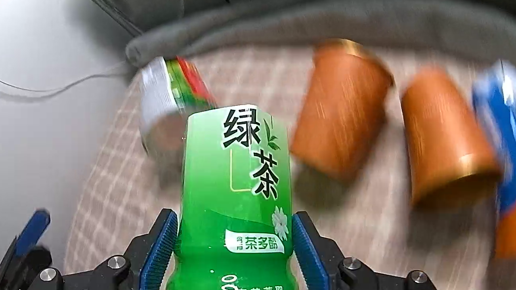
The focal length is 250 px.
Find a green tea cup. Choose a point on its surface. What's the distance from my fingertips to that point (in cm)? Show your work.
Where the fingertips would meet: pixel (233, 220), depth ≈ 12.9 cm
Green tea cup: pixel (236, 232), depth ≈ 9.6 cm
Forward = object depth − fingertip depth = 9.6 − 12.9 = -3.3 cm
Right of the fingertips ≈ 0.1 cm
Down from the fingertips ≈ -0.4 cm
Distance = √(forward² + right² + down²) = √((-3.3)² + 0.1² + (-0.4)²) = 3.3 cm
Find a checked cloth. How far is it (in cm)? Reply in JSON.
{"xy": [119, 188], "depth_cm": 31.7}
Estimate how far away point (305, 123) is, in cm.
16.0
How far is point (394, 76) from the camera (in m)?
0.187
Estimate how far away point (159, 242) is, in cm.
9.1
